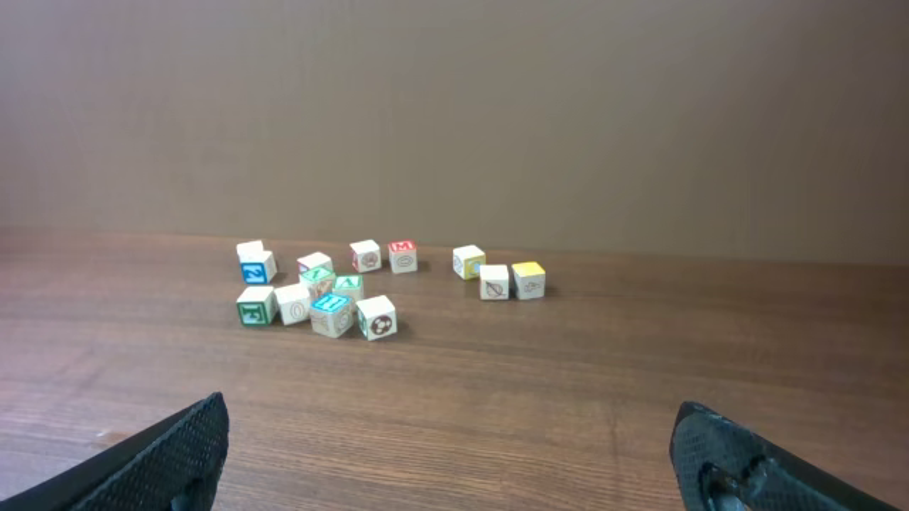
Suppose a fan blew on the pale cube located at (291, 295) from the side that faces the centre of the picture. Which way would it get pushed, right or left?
left

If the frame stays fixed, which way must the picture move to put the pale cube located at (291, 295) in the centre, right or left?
right

